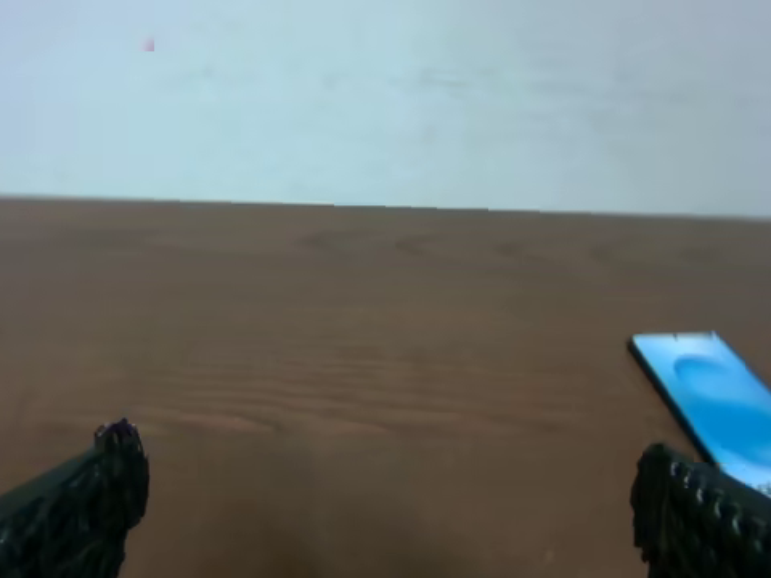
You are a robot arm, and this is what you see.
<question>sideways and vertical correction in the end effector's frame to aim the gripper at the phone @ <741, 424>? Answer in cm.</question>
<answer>The alignment correction needed for the phone @ <741, 424> in the gripper frame is 21.4cm to the right and 14.0cm down.</answer>
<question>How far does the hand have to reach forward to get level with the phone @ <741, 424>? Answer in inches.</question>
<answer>6.9in ahead.</answer>
